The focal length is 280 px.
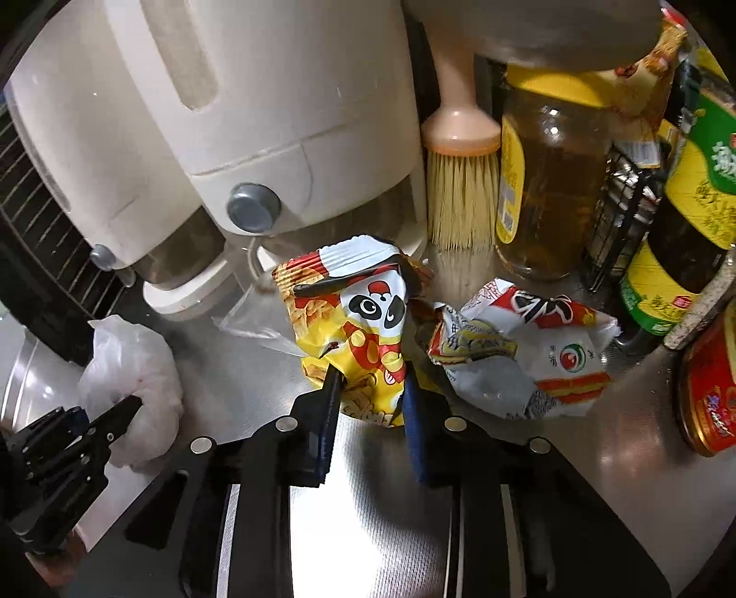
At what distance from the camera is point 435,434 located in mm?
73

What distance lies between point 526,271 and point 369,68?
6.15 inches

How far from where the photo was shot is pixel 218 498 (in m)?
0.052

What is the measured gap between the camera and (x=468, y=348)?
11.3cm

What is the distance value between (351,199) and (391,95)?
0.057m

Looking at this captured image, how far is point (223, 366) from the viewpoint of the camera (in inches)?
7.26

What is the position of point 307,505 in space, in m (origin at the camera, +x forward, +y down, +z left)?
(0.120, 0.108, 0.032)

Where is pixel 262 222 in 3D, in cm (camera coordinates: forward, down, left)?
(12.4, -3.8, 4.9)

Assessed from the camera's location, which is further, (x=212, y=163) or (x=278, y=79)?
(x=212, y=163)

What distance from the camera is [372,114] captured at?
0.108 m

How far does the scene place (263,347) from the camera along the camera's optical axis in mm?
188

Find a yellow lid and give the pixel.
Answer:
(558, 86)

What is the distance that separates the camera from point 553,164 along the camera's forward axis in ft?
0.354

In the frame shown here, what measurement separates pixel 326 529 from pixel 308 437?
0.085 metres

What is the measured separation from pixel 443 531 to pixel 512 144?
20.1cm

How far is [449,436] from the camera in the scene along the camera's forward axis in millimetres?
71

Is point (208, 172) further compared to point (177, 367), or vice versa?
point (177, 367)

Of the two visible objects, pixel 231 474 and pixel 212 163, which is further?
pixel 212 163

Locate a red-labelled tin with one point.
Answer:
(709, 396)
